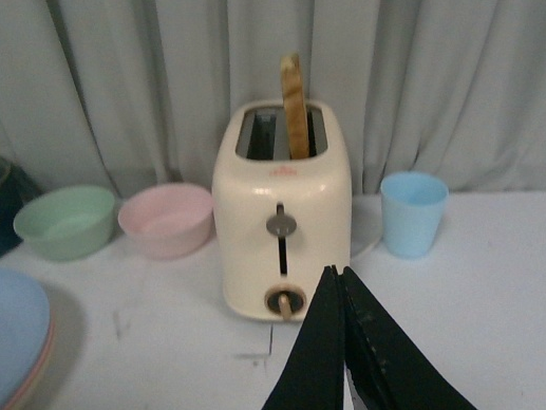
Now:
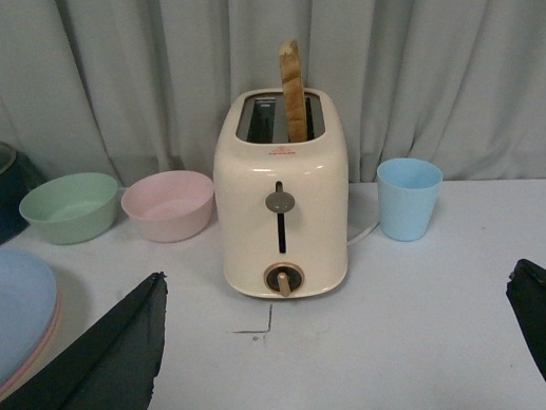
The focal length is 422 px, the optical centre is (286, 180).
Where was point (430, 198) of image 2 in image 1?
[435, 214]
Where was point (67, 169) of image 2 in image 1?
[62, 181]
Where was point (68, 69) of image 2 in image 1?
[63, 80]
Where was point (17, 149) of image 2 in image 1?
[12, 162]
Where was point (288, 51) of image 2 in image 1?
[289, 65]
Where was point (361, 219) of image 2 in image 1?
[364, 234]
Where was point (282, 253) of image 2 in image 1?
[283, 275]
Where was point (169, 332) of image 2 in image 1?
[166, 356]
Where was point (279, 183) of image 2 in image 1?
[280, 205]
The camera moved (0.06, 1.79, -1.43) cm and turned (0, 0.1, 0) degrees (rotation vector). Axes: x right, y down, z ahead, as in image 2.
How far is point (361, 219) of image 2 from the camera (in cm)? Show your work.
Match in image 1: (364, 234)
Lens distortion: small
Without the rotation = (364, 234) rotated by (0, -0.1, 0) degrees = (363, 234)
Disparity in y = 234 − 219 = 15 px
Pixels from centre = 234 − 180 = 54 px
Depth = (focal length × move down − pixels from centre × move ahead) / disparity = (422 × 1.79 − 54 × (-1.43)) / 15 = (755.38 − (-77.22)) / 15 = 832.6 / 15 = 55.5 cm
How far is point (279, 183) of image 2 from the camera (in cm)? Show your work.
Match in image 1: (280, 205)
Lens distortion: small
Without the rotation = (280, 205) rotated by (0, -0.1, 0) degrees = (279, 205)
Disparity in y = 205 − 183 = 22 px
Pixels from centre = 205 − 180 = 25 px
Depth = (focal length × move down − pixels from centre × move ahead) / disparity = (422 × 1.79 − 25 × (-1.43)) / 22 = (755.38 − (-35.75)) / 22 = 791.13 / 22 = 36.0 cm
